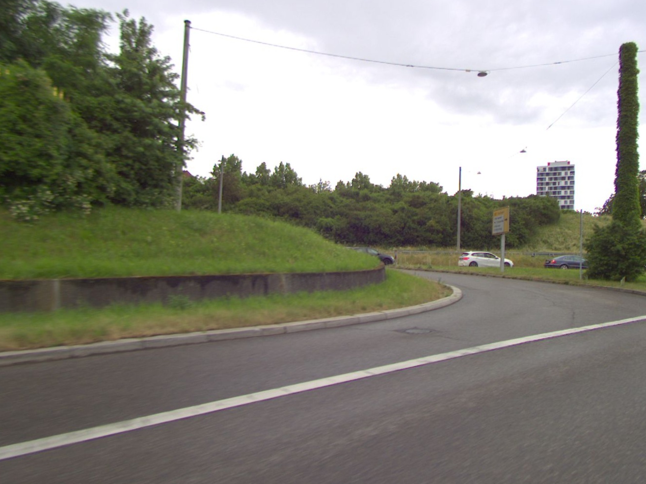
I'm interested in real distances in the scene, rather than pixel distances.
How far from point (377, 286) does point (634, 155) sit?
1806 cm

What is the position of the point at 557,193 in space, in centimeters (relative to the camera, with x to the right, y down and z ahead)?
(3625, -712, 7488)

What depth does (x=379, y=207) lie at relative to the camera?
65455mm

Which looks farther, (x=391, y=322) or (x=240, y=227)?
(x=240, y=227)

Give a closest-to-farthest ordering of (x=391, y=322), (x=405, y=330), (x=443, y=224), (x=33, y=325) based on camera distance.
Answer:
(x=33, y=325) < (x=405, y=330) < (x=391, y=322) < (x=443, y=224)

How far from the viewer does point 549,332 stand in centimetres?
906

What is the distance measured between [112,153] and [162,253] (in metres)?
4.20

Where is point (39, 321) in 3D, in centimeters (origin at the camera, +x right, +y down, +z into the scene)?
(-435, 118, 750)

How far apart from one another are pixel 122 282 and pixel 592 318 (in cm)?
1044

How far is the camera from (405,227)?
204 feet

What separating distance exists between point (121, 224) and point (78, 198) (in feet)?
3.73

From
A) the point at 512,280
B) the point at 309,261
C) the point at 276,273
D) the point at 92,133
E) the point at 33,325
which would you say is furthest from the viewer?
the point at 512,280

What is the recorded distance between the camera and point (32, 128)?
38.4 feet

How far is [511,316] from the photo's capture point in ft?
36.6

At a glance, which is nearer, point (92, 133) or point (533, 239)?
point (92, 133)

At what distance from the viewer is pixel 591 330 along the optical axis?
30.8 ft

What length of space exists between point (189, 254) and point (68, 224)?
9.35 feet

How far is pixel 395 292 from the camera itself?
13.8 metres

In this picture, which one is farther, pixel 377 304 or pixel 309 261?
pixel 309 261

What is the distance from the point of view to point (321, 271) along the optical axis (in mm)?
12779

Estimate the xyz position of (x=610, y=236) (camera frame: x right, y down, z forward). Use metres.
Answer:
(13.93, -0.28, 23.42)

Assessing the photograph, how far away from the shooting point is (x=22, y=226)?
10.9 metres

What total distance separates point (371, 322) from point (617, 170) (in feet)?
68.1
